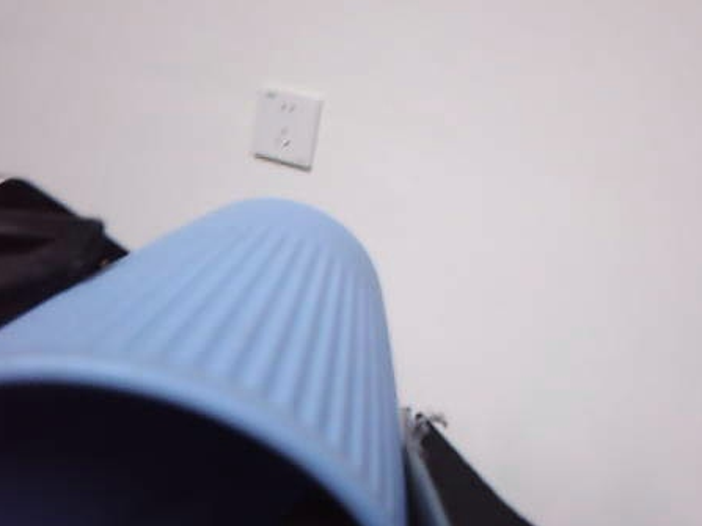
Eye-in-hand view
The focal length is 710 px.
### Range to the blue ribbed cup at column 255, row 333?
3.9 in

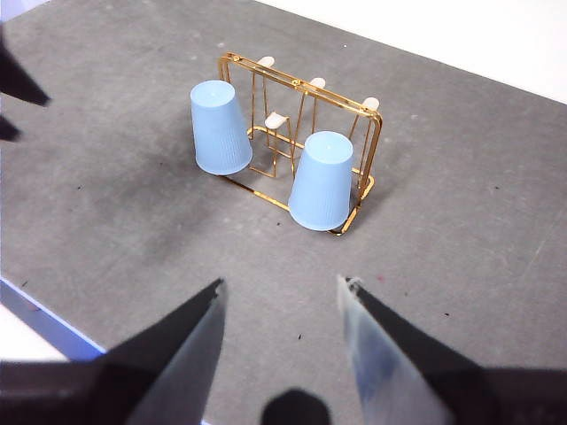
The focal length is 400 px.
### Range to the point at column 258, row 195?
23.4 in

